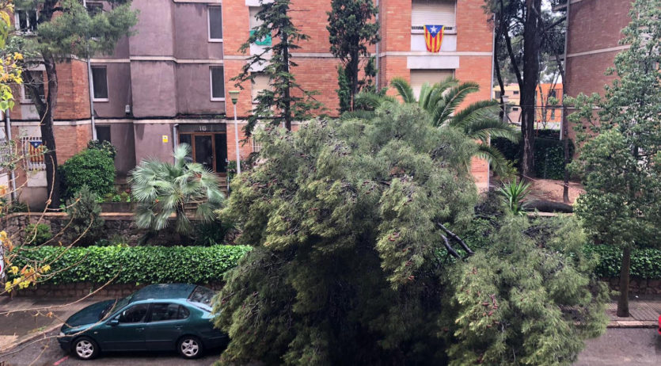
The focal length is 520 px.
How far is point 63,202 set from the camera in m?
19.8

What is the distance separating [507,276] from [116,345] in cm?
851

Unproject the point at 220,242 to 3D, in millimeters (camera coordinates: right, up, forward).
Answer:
(-3341, -1815, 15875)

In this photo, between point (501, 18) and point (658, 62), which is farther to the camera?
point (501, 18)

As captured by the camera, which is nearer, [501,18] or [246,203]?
[246,203]

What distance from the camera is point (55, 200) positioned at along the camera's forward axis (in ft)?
63.2

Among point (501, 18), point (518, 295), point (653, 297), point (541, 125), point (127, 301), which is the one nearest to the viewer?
point (518, 295)

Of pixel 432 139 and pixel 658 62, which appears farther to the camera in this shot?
pixel 658 62

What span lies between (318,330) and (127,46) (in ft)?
70.0

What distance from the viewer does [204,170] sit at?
15570mm

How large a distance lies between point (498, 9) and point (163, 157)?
16198 mm

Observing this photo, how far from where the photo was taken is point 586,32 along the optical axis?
2441 centimetres

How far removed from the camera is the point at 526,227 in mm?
8430

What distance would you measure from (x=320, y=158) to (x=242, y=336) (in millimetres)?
3331

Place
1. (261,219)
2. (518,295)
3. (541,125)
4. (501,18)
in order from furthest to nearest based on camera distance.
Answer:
(541,125), (501,18), (261,219), (518,295)

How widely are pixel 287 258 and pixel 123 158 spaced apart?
1934cm

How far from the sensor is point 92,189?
20281 millimetres

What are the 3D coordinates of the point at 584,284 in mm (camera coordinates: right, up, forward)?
(3873, -1551, 7969)

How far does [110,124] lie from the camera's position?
25.6m

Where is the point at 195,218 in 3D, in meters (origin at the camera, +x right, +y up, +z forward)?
(-3.95, -1.03, 15.27)

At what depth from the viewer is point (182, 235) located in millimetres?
15602

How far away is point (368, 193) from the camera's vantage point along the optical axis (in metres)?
7.82

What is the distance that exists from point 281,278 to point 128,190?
1547 cm
